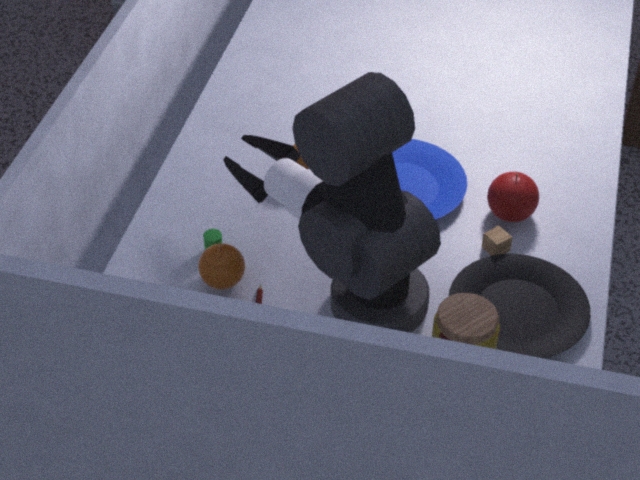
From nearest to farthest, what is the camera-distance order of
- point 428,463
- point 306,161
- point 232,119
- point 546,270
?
point 428,463 < point 306,161 < point 546,270 < point 232,119

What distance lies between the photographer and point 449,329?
4.546 ft

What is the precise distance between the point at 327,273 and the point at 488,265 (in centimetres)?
27.3

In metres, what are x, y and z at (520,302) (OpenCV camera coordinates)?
(0.292, 0.091, 1.579)

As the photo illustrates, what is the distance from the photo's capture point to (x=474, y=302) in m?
1.419

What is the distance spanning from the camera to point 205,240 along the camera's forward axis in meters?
1.625

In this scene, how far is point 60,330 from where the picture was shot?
39.41 inches

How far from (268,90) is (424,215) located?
1.912ft

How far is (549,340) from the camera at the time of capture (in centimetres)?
152.0

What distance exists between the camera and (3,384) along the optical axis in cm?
109.0

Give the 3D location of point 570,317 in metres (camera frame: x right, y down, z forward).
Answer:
(0.359, 0.111, 1.550)

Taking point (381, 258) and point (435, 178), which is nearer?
point (381, 258)

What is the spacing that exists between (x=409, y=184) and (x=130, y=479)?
0.780 m

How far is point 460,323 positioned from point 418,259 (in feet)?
0.401

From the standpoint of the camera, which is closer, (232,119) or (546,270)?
(546,270)

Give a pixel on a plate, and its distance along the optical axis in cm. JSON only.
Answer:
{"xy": [529, 302], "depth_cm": 157.9}

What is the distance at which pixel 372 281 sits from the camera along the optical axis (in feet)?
4.748

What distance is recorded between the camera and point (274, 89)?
6.400 ft
